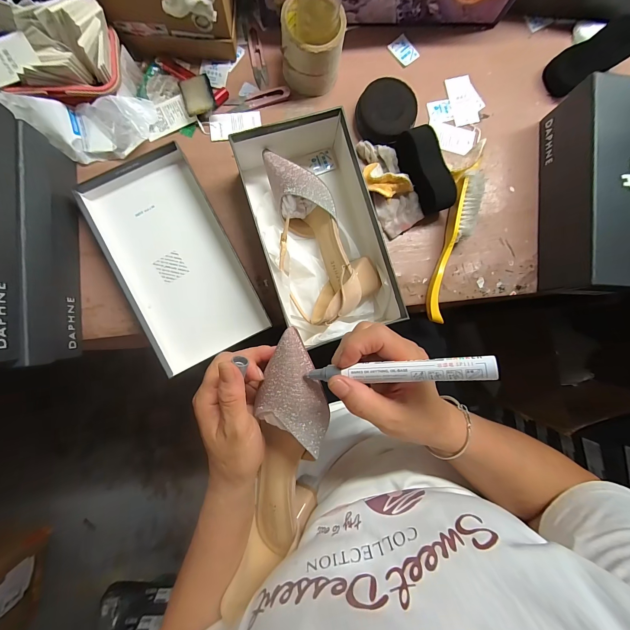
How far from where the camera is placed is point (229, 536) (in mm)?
270

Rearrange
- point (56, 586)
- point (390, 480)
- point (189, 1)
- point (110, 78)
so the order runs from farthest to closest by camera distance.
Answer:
point (56, 586) → point (110, 78) → point (189, 1) → point (390, 480)

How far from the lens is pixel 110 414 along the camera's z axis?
1.136 meters

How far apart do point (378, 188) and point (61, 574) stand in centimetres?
155.7

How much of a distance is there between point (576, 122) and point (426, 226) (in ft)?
0.802

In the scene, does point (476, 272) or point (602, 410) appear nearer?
point (476, 272)

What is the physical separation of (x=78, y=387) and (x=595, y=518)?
4.709 ft

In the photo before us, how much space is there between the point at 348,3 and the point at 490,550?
66.8 centimetres

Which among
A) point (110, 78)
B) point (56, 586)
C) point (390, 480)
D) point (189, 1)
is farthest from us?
point (56, 586)

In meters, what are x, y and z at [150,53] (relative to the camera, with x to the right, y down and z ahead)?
(-0.247, -0.394, 0.448)

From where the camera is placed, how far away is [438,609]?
0.619ft

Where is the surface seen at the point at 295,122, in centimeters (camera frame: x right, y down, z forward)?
(-2.6, -25.4, 39.2)

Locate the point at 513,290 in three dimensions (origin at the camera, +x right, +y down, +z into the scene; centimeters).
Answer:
(32.7, -4.0, 49.0)

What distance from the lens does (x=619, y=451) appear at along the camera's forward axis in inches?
28.72

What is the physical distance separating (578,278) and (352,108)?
0.418 metres

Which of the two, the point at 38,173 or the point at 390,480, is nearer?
the point at 390,480

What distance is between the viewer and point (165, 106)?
45.1cm

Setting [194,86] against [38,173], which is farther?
[194,86]

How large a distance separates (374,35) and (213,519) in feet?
2.287

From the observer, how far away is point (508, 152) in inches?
19.47

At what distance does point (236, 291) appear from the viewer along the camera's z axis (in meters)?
0.458

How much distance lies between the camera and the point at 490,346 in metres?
1.009

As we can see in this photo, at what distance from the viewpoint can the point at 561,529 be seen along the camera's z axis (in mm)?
244
